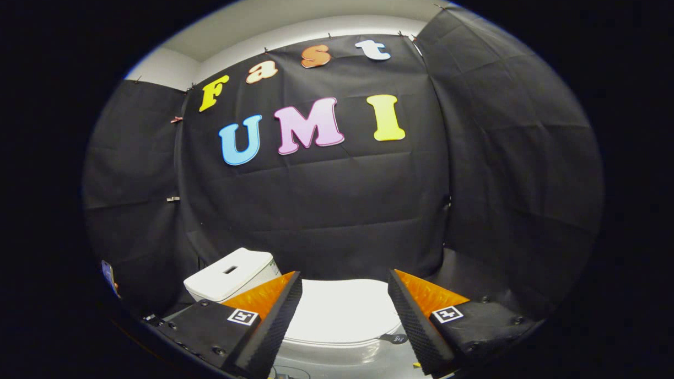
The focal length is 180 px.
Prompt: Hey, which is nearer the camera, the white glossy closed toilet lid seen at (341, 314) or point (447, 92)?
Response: the white glossy closed toilet lid seen at (341, 314)

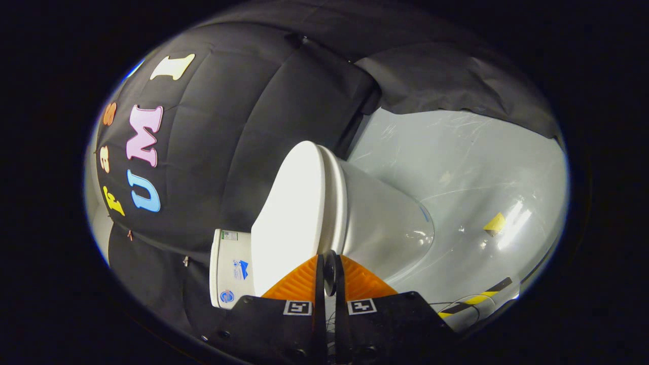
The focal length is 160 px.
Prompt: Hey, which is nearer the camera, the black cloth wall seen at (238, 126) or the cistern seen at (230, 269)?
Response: the cistern

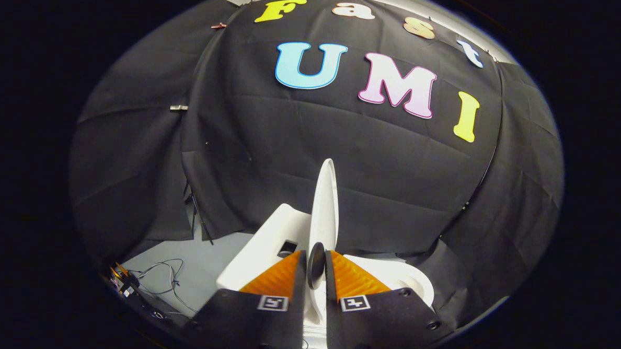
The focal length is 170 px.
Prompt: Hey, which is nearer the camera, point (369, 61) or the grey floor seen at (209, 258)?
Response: point (369, 61)

